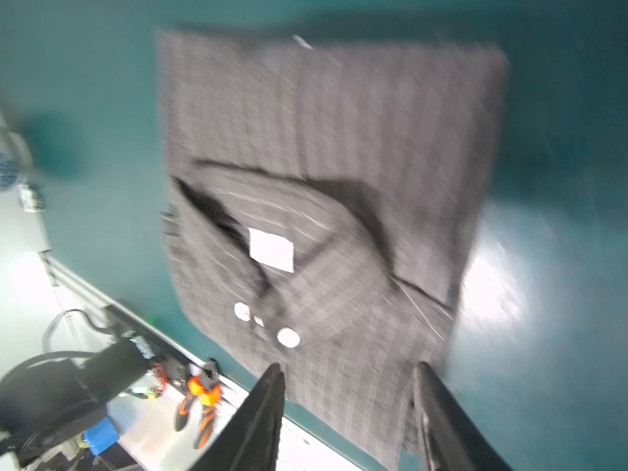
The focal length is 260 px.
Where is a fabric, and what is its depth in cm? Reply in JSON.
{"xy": [297, 159], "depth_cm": 13.7}
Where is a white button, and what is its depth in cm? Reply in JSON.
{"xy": [289, 337], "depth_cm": 18.5}
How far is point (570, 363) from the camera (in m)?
0.143
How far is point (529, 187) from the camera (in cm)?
12.7
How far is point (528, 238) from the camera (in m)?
0.134
